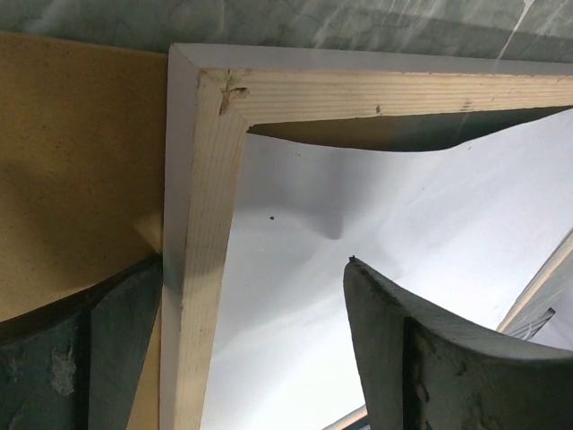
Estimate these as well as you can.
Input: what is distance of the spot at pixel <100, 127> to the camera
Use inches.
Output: Its depth is about 4.2 inches.
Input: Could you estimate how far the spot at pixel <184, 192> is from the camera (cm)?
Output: Estimated at 11.0 centimeters.
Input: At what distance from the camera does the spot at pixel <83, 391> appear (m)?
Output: Estimated at 0.085 meters.
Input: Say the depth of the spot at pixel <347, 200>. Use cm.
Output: Approximately 17.4 centimeters.
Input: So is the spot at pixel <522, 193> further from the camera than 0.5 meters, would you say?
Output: nope
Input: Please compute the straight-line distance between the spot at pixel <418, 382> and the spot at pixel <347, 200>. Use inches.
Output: Somewhere around 4.1 inches.
